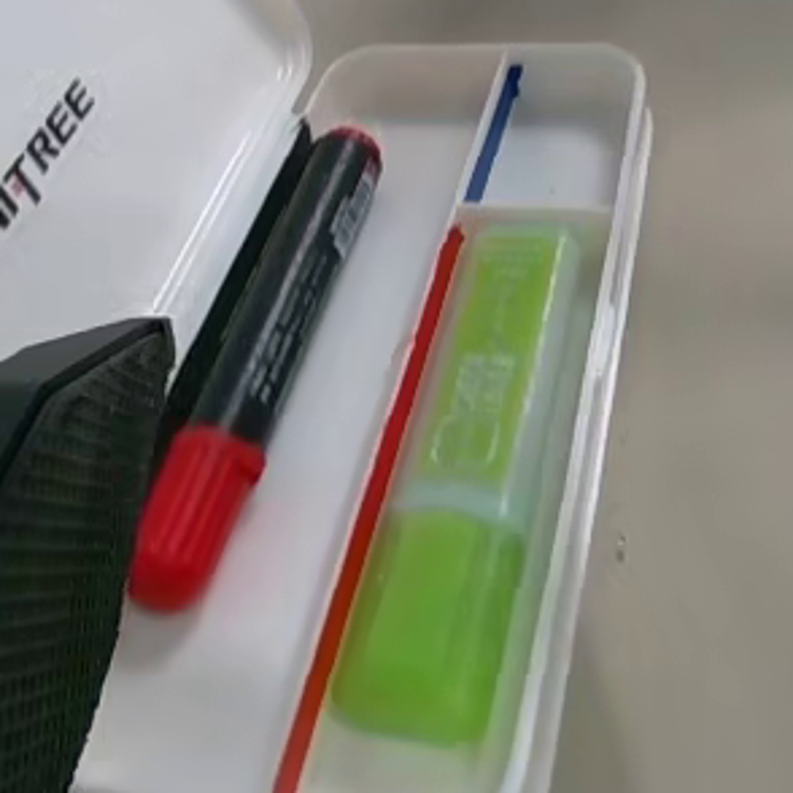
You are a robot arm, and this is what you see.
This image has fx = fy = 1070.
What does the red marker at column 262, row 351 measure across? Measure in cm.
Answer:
1.6
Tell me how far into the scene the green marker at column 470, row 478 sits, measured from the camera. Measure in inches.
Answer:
7.7
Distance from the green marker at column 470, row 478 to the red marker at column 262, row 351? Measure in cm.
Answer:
5.7
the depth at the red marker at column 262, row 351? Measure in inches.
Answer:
8.9
